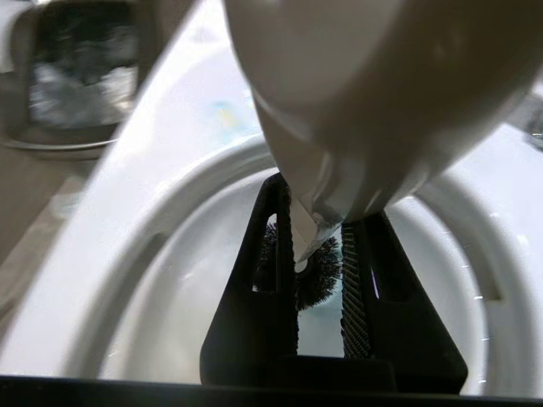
(1) How far off is the spot at 20,44 from the spot at 528,379 (cm)?
Solution: ~54.6 centimetres
(2) Camera-to-spot at 528,379 range (cm)?
Solution: ~23.0 centimetres
(3) What's the camera's distance to the spot at 165,81 (cm)?
Solution: ~26.8 centimetres
(4) The spot at 87,224 closer than the spot at 131,328? (Y/N)
Solution: Y
(5) What is the distance between the spot at 87,224 and the spot at 131,328, measured point to point (cm)?
Solution: ~10.2 centimetres
(6) Which is closer to where the photo was taken from, the spot at 532,177 or the spot at 20,44?
Solution: the spot at 532,177
